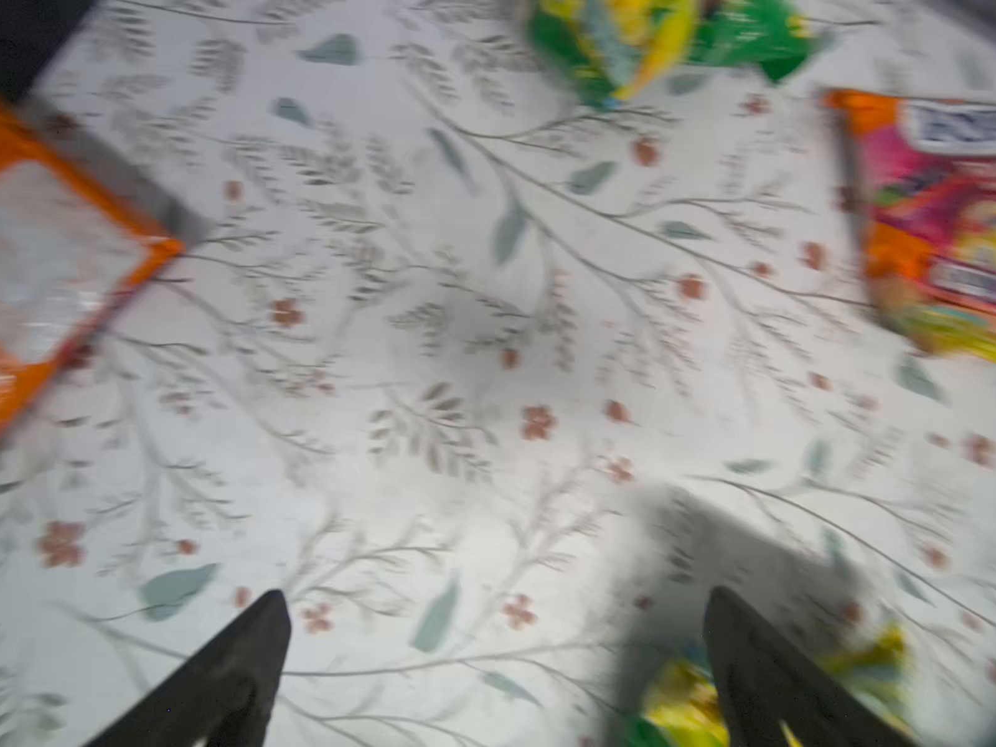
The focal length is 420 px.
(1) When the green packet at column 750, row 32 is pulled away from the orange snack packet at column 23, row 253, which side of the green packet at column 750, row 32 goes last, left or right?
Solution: Left.
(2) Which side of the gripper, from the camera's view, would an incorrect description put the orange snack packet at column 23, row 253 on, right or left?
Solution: Right.
